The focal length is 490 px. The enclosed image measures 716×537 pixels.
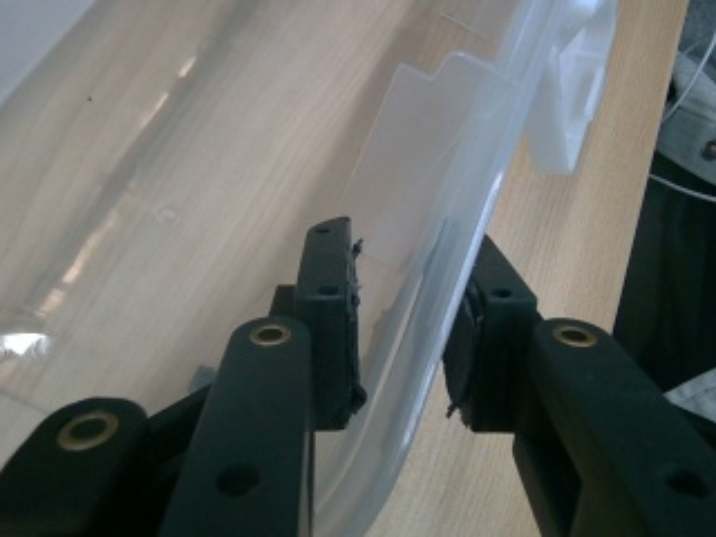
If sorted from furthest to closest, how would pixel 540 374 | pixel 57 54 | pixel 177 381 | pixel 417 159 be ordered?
pixel 57 54 → pixel 177 381 → pixel 417 159 → pixel 540 374

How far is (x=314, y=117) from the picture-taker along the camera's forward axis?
0.191 metres

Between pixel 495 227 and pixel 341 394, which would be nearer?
pixel 341 394

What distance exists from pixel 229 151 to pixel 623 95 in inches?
7.21

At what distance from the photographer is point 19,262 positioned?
0.155 metres

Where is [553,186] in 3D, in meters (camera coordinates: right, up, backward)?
(0.082, 0.034, -0.204)

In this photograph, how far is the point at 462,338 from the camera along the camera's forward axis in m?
0.084

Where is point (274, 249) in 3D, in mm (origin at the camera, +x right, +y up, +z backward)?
(-30, 7, -172)

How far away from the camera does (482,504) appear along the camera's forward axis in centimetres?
16.1

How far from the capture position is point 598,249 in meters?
0.199

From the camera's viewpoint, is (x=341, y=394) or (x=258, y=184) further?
(x=258, y=184)

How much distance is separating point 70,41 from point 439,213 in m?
0.173

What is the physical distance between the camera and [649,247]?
0.223 meters

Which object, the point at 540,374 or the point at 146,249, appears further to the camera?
the point at 146,249

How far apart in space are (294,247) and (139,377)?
0.215 feet

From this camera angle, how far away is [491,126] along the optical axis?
0.263ft

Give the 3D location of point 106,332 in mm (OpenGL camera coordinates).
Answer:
(-80, -20, -154)

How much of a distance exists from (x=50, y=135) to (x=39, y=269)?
0.049 meters

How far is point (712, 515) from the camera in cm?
4.4

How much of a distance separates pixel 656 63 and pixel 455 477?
22.0cm

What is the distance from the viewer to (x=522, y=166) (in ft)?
0.670

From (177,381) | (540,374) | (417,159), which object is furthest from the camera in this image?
(177,381)

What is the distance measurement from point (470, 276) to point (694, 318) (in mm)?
170
